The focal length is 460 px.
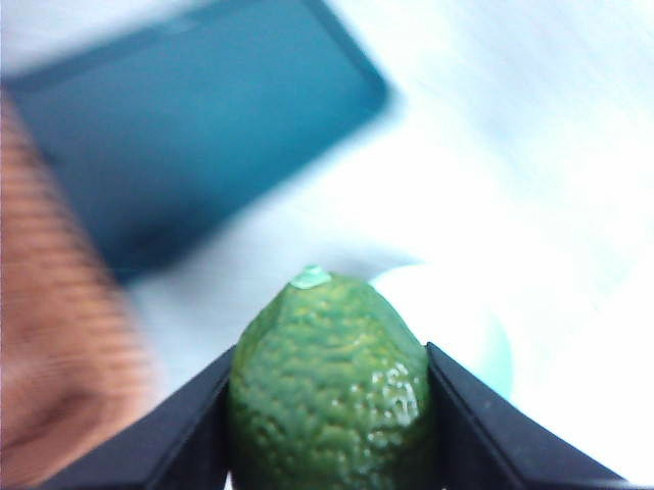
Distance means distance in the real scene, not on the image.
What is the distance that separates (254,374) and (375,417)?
25mm

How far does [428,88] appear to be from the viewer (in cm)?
39.6

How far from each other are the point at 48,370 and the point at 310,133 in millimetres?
229

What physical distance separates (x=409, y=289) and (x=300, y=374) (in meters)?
0.264

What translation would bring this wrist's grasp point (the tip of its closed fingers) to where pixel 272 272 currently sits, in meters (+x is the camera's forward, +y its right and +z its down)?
(0.193, -0.044, -0.012)

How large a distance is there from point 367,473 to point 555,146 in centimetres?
41.1

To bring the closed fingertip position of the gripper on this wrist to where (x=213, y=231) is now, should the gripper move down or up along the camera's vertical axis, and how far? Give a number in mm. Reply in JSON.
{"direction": "up", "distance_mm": 39}

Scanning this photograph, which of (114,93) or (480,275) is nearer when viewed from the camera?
(114,93)

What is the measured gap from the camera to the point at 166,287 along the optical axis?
0.294 metres

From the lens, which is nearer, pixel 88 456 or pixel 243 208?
pixel 88 456

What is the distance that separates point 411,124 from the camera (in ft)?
1.251

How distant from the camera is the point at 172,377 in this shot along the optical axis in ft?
0.927

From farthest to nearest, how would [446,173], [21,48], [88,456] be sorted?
[446,173] → [21,48] → [88,456]

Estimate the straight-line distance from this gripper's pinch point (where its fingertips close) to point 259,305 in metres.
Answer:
0.192

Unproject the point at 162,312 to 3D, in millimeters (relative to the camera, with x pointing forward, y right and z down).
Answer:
(290, -107, 42)

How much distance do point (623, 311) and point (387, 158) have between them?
0.239 meters

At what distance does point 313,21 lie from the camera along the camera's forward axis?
1.240 feet

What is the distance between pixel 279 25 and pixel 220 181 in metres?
0.142

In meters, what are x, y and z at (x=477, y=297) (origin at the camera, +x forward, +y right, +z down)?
(0.358, 0.110, 0.040)

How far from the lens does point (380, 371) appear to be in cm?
8.8

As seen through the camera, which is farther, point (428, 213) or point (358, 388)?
point (428, 213)

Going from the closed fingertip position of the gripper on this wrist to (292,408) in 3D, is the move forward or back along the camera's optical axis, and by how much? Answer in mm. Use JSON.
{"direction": "back", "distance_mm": 40}

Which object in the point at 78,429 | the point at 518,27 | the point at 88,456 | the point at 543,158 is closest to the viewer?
the point at 88,456

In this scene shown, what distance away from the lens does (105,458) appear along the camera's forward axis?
73mm

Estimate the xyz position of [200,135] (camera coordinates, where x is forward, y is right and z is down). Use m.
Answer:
(0.326, -0.094, -0.077)

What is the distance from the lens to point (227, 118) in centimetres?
33.5

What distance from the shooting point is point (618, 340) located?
385mm
